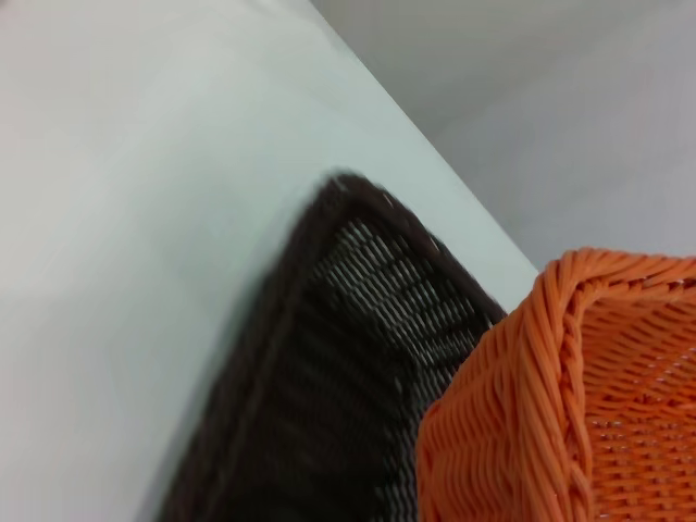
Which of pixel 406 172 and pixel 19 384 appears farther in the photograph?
pixel 406 172

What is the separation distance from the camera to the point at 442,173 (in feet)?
2.097

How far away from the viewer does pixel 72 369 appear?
1.088ft

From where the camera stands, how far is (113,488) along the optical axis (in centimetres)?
32.9

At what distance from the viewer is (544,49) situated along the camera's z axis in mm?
585

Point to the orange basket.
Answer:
(566, 404)

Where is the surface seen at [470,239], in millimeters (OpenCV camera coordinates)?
(111, -22, 638)

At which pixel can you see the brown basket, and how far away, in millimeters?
(348, 360), 462 millimeters

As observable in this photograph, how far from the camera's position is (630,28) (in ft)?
1.805

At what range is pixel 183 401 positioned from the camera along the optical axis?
370 mm

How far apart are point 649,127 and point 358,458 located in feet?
1.338

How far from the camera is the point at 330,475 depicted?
42.1 cm

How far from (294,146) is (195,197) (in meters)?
0.108

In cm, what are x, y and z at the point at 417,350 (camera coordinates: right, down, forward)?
(4.7, 6.8, 50.3)

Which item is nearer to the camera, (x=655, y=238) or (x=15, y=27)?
(x=15, y=27)

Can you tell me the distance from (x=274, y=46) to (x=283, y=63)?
0.014m

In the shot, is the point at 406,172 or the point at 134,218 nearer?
the point at 134,218

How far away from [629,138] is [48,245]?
0.516 m

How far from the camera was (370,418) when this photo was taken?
0.461 m
